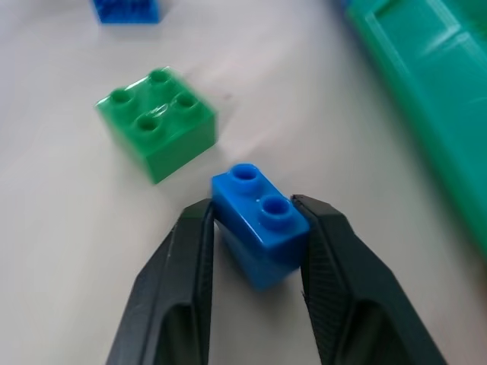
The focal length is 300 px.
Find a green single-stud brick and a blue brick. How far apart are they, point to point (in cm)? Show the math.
Green single-stud brick: pixel (156, 117), depth ~ 10.7 cm
Blue brick: pixel (264, 231), depth ~ 7.8 cm
Gap across the image ~ 5.1 cm
Depth gap = 10.7 - 7.8 = 2.9 cm
Straight-line distance = sqrt(gap across the image**2 + depth gap**2) = sqrt(5.1**2 + 2.9**2) = 5.9 cm
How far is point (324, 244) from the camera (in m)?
0.07
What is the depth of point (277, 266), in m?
0.08
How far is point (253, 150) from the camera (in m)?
0.13
